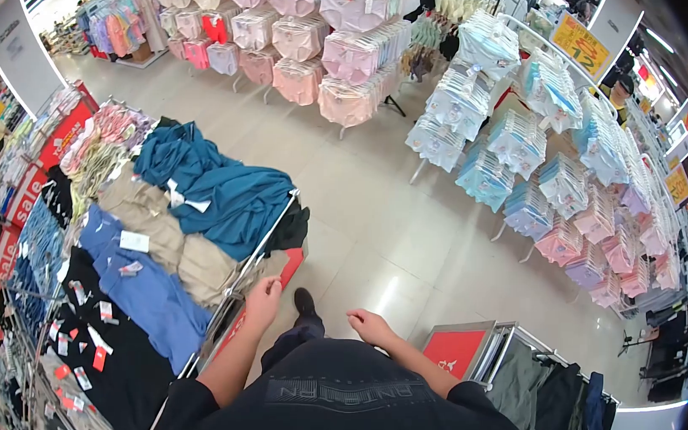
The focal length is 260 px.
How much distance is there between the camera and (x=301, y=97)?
1.757m

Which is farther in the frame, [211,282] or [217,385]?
[211,282]

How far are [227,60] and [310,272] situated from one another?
189.6 cm

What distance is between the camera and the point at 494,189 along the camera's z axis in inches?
53.93

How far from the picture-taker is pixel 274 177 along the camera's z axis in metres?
0.827

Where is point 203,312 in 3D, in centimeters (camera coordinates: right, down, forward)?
(-41.9, 29.0, 65.5)

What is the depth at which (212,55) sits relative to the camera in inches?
68.29

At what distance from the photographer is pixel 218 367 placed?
1.227 ft

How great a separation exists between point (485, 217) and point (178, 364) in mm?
2166

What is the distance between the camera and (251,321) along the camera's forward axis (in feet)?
1.575

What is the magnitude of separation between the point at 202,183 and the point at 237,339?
511 millimetres

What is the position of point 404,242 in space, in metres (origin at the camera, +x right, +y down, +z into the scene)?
(0.422, 0.189, 1.761)

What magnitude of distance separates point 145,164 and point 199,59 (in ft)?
6.015

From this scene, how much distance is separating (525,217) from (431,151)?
742 millimetres

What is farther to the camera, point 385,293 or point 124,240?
point 385,293

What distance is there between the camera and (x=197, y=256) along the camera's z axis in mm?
729

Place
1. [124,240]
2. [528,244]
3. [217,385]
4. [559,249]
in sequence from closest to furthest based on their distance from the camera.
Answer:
[217,385] < [124,240] < [559,249] < [528,244]

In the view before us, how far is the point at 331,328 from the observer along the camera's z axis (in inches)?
56.34

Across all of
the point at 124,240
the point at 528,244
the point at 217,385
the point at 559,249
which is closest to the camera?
the point at 217,385

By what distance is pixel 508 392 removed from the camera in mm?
639

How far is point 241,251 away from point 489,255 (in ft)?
5.841

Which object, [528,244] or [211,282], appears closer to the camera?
[211,282]

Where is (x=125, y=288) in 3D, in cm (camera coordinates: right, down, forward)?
(-74.4, 24.2, 62.3)
